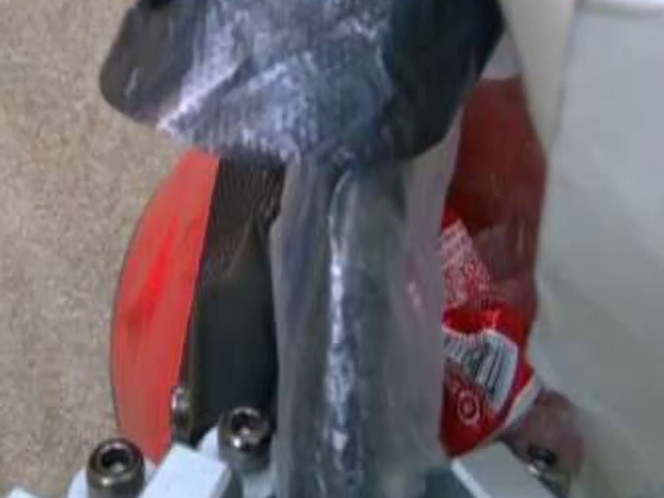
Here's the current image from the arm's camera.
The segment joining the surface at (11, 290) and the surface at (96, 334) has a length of 6 cm.
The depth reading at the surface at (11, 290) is 39 cm.
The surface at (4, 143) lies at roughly 42 cm from the camera.
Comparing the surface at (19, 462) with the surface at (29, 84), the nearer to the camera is the surface at (19, 462).
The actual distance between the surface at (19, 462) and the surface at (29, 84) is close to 21 cm.
